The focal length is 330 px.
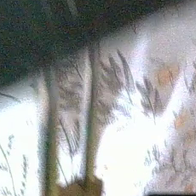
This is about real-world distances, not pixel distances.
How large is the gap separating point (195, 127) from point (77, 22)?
150mm

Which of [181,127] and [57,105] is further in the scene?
[181,127]

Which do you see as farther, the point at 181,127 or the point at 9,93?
the point at 181,127

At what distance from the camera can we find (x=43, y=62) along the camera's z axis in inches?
5.28

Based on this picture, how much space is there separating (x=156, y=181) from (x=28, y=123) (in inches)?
5.18

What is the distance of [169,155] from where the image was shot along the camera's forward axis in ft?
0.78

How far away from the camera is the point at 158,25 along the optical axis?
6.94 inches

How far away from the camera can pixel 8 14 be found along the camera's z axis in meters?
0.12

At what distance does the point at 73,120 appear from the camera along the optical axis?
0.16 meters

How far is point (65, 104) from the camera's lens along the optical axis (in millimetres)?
150

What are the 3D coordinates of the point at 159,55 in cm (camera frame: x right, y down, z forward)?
(3.5, -2.4, 18.6)

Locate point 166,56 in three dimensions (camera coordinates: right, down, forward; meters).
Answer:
(0.040, -0.024, 0.192)

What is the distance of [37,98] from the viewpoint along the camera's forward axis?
13.8 centimetres

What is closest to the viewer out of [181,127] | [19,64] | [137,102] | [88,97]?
[19,64]

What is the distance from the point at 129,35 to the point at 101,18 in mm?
21

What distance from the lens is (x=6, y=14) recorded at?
118 millimetres

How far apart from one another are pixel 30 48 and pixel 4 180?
56 millimetres

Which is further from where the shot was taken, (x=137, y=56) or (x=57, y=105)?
(x=137, y=56)

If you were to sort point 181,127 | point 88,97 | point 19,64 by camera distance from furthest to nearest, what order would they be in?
point 181,127, point 88,97, point 19,64

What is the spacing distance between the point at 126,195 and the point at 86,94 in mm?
90

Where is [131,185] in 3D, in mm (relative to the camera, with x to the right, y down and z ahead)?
(22, 58, 214)

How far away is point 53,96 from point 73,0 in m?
0.04

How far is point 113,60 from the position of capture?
162 millimetres
